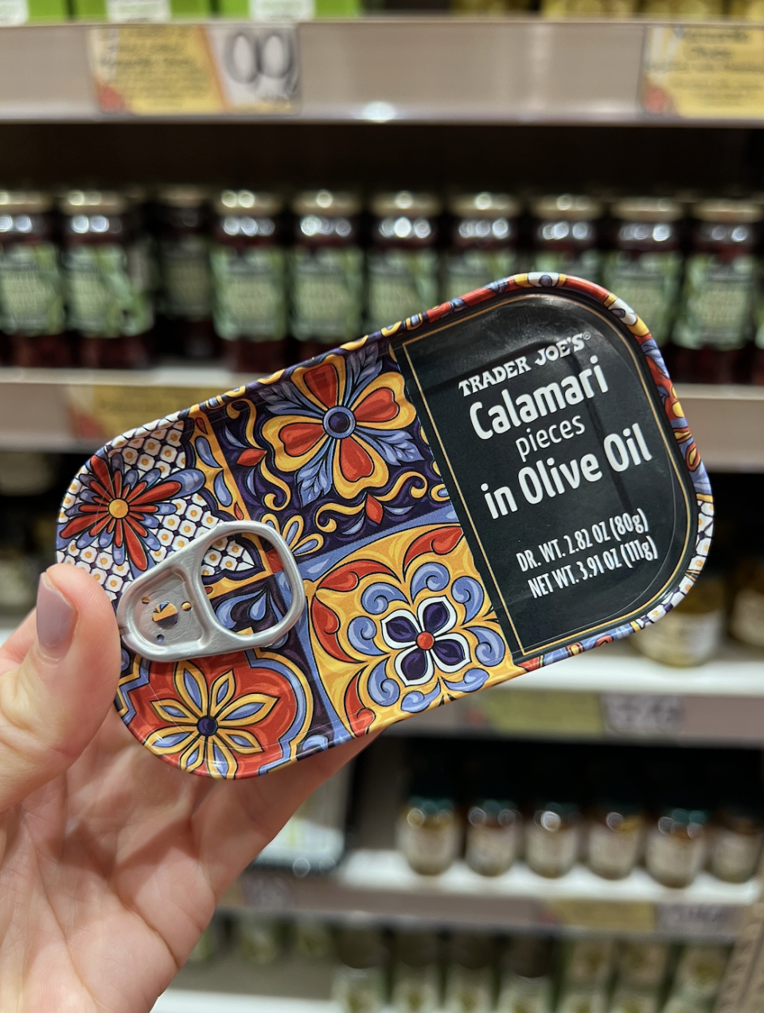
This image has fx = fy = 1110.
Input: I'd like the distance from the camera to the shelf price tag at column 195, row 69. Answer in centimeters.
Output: 74.3 centimeters.
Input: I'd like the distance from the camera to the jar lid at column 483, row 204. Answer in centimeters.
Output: 79.0 centimeters.
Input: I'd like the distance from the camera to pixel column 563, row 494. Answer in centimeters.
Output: 59.4 centimeters.
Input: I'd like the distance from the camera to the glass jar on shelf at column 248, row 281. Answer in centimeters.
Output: 81.6 centimeters.
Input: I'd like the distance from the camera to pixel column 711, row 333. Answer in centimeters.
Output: 80.7 centimeters.
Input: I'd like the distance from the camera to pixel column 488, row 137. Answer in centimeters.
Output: 103.6 centimeters.
